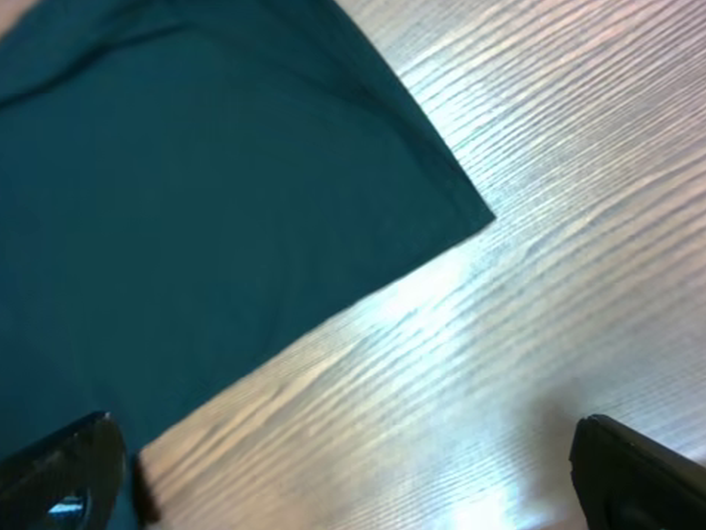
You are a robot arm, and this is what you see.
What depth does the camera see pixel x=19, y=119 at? around 477mm
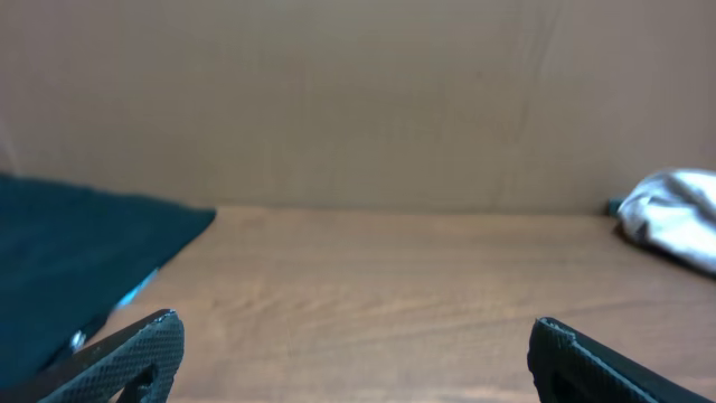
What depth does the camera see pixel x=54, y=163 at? around 570mm
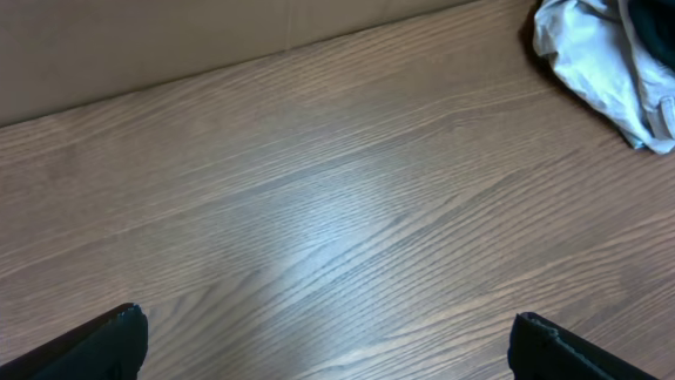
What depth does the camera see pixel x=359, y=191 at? around 469mm
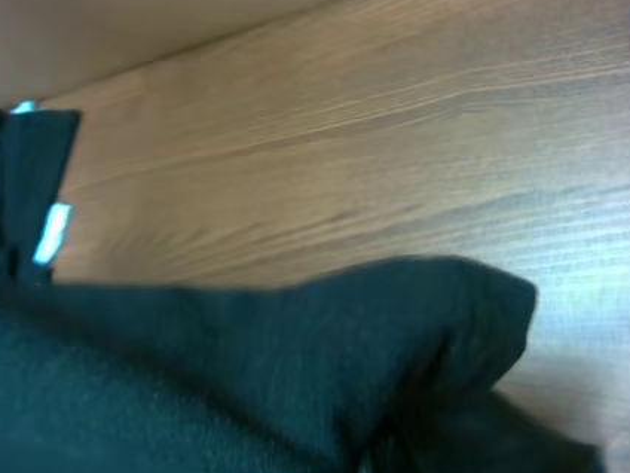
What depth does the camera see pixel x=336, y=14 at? around 547mm
